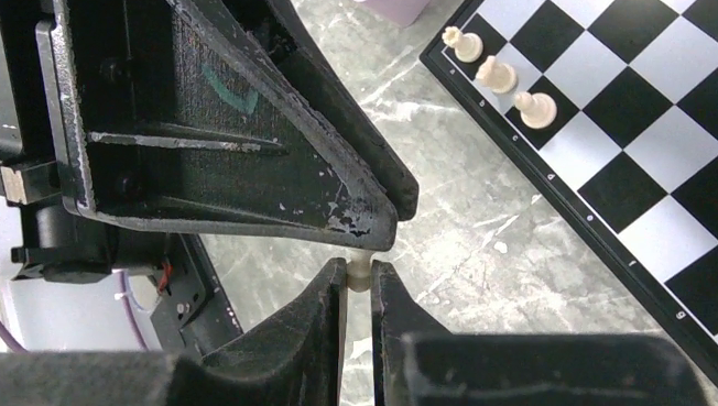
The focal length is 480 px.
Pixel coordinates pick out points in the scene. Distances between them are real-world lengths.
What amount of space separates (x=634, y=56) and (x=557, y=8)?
0.175 ft

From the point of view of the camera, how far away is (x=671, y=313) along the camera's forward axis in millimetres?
228

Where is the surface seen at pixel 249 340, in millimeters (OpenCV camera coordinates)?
(-20, 26, 90)

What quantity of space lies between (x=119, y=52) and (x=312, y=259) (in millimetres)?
297

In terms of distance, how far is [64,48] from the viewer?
4.35 inches

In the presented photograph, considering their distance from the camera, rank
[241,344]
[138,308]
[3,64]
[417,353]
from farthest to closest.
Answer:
[138,308] > [3,64] > [241,344] > [417,353]

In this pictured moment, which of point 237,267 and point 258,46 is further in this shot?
point 237,267

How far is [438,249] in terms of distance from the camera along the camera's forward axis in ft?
1.08

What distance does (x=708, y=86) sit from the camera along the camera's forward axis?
0.22m

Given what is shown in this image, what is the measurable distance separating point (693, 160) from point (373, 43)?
0.775 feet

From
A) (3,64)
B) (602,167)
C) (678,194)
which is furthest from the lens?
(602,167)

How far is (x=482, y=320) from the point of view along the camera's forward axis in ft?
1.01

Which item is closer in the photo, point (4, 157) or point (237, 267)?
point (4, 157)

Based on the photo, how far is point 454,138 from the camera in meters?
0.33

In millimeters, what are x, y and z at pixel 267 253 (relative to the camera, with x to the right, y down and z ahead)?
(-84, 46, 441)

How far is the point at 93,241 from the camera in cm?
44.2

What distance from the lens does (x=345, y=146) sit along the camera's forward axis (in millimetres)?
122

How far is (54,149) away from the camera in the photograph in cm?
12.9

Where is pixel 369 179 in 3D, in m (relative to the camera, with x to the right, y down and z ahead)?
(0.003, -0.006, 0.123)

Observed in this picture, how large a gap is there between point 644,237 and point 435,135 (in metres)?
0.15

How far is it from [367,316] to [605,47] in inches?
9.52

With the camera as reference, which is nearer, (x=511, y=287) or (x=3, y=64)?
(x=3, y=64)

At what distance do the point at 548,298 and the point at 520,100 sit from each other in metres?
0.12
